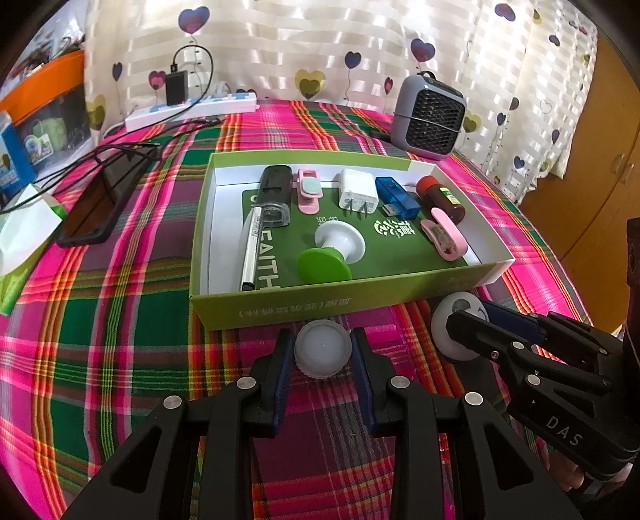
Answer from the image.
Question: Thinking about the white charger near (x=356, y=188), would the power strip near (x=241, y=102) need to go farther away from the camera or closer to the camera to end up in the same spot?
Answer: closer

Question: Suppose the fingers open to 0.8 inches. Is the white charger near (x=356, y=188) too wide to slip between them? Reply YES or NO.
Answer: YES

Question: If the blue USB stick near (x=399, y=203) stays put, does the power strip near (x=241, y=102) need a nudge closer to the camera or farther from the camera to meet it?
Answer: closer

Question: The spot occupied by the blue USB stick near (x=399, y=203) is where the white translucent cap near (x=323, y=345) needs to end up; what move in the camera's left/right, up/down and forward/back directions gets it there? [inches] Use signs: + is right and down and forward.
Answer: [2.8, -3.8, 3.8]

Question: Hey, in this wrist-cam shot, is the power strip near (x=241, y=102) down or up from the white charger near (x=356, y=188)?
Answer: up

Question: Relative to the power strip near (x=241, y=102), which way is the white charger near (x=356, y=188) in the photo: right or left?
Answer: right

